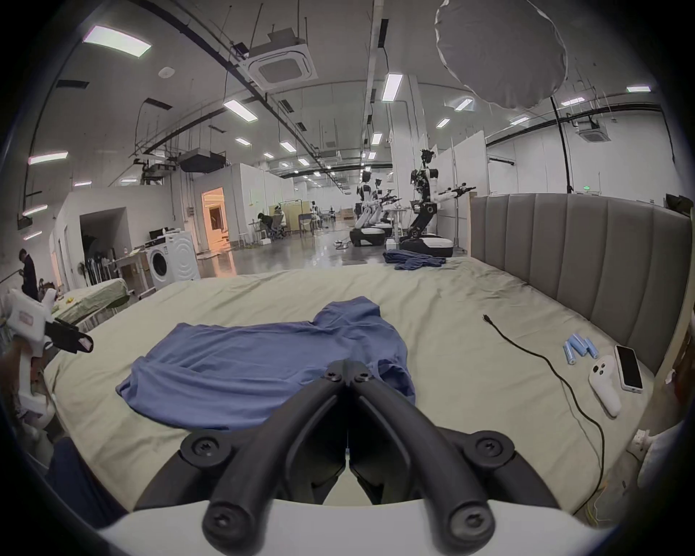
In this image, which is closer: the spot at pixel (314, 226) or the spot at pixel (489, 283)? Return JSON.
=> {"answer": "spot at pixel (489, 283)"}
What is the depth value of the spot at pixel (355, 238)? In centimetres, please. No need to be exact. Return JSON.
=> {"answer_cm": 425}
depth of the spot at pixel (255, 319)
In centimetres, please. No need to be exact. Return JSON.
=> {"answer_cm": 59}
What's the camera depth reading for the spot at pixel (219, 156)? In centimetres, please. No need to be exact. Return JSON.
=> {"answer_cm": 564}
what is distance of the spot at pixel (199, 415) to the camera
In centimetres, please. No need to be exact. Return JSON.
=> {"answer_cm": 23}
